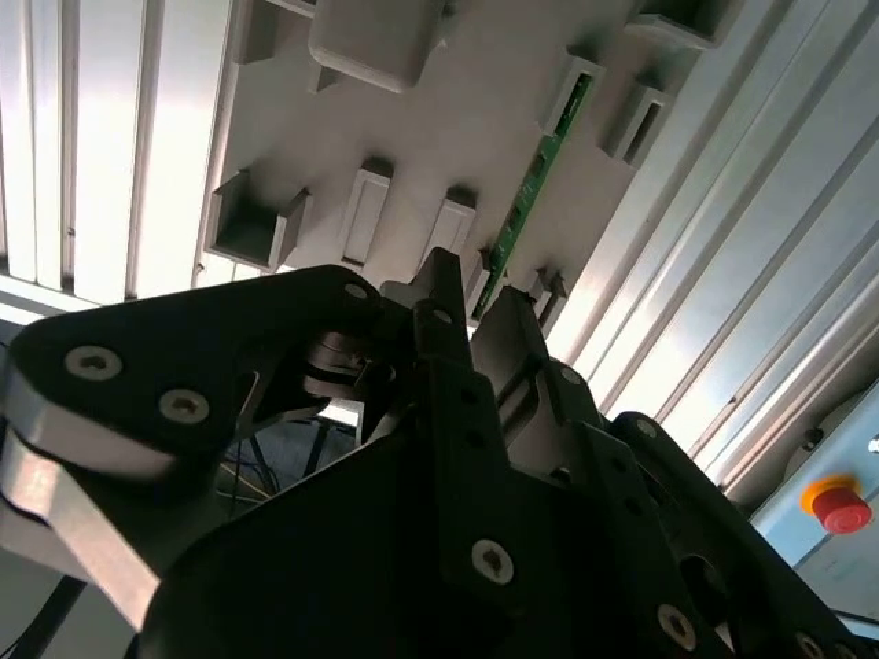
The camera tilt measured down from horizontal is 58 deg.
